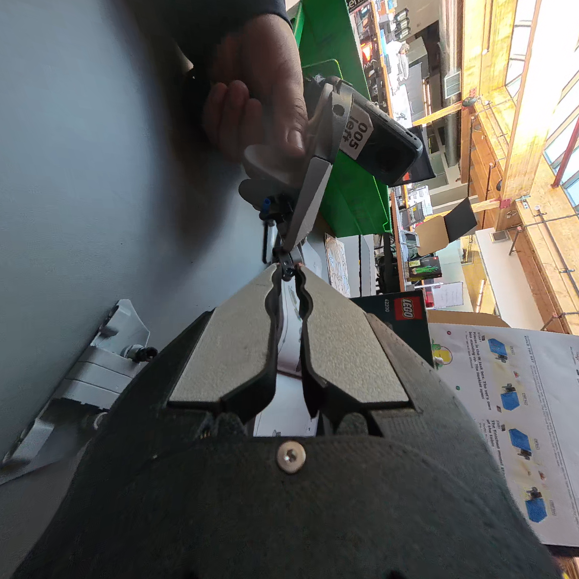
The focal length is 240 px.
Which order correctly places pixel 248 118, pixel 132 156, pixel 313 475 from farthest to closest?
pixel 248 118
pixel 132 156
pixel 313 475

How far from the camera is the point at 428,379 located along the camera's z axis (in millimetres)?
71

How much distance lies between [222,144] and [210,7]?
0.085 meters

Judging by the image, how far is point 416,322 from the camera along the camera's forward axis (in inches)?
11.43

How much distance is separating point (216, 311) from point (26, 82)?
14.5 centimetres

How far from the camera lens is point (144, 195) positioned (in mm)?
158

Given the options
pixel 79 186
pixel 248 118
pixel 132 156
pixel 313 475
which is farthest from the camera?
pixel 248 118

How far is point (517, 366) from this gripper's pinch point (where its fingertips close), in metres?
0.456

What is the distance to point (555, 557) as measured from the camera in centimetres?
30.4

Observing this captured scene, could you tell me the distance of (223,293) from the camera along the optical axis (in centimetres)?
20.5

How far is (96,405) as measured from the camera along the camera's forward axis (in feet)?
0.356

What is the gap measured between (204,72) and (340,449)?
26.0 centimetres

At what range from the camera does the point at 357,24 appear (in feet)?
14.512

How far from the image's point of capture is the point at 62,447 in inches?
4.21

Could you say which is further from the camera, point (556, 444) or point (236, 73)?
point (556, 444)

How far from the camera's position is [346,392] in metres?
0.067

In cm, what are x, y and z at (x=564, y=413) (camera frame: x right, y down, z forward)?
(41.8, 18.9, 37.0)

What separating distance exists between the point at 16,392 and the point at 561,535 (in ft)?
1.891

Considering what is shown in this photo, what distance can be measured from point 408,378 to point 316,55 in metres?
0.509

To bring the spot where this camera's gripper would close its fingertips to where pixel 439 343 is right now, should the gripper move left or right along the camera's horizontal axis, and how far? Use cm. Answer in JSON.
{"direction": "right", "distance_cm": 25.0}

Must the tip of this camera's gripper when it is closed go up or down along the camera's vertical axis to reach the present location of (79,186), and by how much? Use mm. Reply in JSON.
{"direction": "up", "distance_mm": 40}

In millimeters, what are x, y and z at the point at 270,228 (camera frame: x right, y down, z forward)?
(-21, -69, 275)

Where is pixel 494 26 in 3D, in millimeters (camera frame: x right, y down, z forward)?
(3968, -5088, 4697)

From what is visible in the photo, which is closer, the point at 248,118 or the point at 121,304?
the point at 121,304

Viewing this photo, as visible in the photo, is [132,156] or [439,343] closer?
[132,156]

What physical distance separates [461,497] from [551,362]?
0.536 m

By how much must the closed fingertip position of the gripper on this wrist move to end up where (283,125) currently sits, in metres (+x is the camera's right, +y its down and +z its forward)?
(-0.004, -0.098, 0.014)
